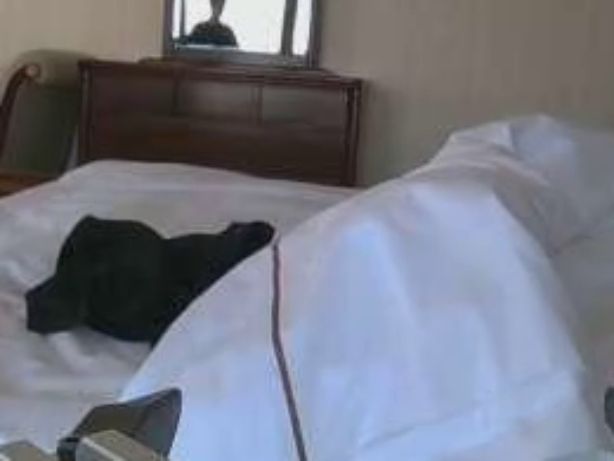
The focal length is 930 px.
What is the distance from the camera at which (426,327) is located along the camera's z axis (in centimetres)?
55.2

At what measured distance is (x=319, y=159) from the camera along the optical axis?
3675 millimetres

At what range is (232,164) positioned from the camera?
3.716 meters

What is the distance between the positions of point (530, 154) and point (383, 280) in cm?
42.5

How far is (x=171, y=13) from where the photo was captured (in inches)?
160.69

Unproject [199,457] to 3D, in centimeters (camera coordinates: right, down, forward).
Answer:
(-6.4, 13.6, 56.7)

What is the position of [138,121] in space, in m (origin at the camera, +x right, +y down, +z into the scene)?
(-0.672, -0.436, 3.735)

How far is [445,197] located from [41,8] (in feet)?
12.883

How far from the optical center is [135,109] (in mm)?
3729

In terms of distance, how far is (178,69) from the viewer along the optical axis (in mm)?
3687

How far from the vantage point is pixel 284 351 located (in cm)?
58.8

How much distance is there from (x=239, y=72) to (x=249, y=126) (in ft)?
0.711

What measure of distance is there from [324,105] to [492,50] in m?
0.871

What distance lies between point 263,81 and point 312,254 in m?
3.072

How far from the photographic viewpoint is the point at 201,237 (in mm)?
1120

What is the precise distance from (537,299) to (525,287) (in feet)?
0.035

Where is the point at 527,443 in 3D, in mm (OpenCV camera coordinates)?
(116, 112, 488)

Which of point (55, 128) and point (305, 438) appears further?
point (55, 128)

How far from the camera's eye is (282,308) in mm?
618
